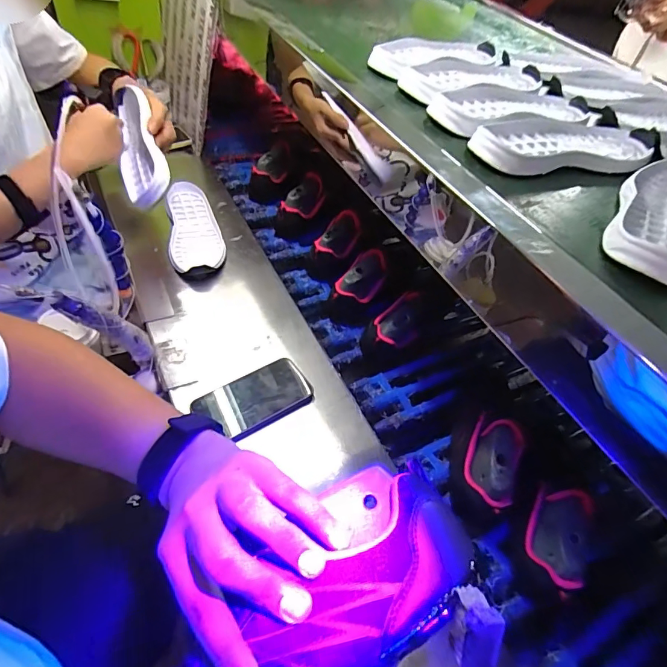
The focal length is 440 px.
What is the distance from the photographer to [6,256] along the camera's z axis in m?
0.764

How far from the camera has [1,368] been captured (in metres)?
0.333

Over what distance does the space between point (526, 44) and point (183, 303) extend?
923mm

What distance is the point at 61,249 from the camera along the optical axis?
0.849m

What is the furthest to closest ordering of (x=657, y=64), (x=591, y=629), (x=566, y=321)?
1. (x=657, y=64)
2. (x=566, y=321)
3. (x=591, y=629)

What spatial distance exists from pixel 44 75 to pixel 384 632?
109.2 cm

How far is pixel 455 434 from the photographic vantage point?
68.9cm

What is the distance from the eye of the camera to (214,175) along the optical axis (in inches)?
42.24

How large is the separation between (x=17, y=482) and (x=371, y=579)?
137.9 cm

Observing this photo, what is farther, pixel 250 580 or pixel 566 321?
pixel 566 321

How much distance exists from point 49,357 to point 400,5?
1325 millimetres

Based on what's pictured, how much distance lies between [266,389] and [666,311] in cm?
46.9

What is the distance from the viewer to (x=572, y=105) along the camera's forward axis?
25.88 inches

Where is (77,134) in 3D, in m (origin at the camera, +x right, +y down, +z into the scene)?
(-0.376, -0.292, 0.643)

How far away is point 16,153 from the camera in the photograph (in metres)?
0.683

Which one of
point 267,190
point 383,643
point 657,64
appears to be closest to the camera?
point 383,643

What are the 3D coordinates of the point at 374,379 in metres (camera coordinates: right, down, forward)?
(0.069, 0.077, 0.741)

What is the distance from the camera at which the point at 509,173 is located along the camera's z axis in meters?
0.476

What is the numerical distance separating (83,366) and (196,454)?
134 millimetres

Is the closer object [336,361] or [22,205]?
[22,205]

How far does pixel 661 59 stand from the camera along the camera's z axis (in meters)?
1.299

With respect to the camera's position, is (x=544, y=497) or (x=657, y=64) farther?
(x=657, y=64)

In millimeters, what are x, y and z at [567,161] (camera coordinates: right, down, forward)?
(271, -200, 507)
